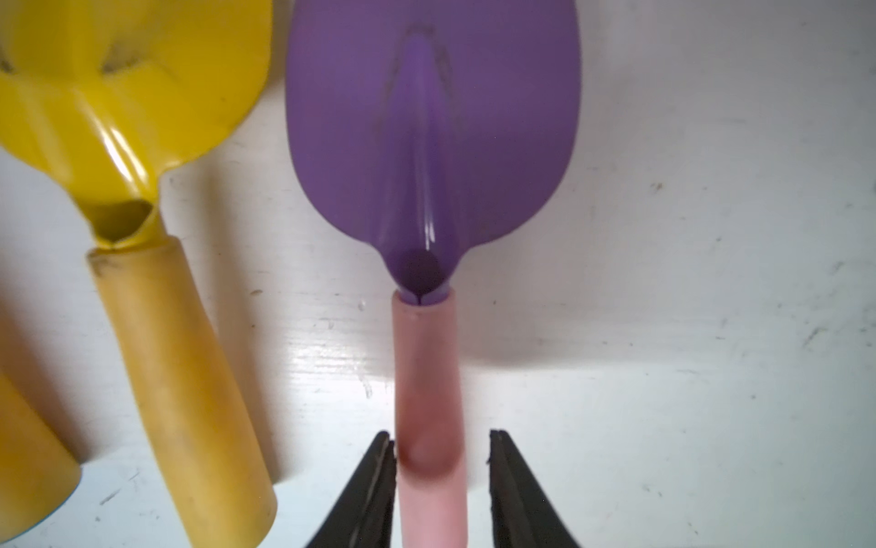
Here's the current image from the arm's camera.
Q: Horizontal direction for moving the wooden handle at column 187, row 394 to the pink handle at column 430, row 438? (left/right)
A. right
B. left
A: A. right
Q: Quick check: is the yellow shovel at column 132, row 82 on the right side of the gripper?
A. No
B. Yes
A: A. No
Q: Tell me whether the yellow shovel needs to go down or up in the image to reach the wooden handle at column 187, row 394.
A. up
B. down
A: B. down
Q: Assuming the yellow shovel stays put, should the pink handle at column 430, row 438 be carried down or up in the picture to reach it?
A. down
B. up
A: B. up
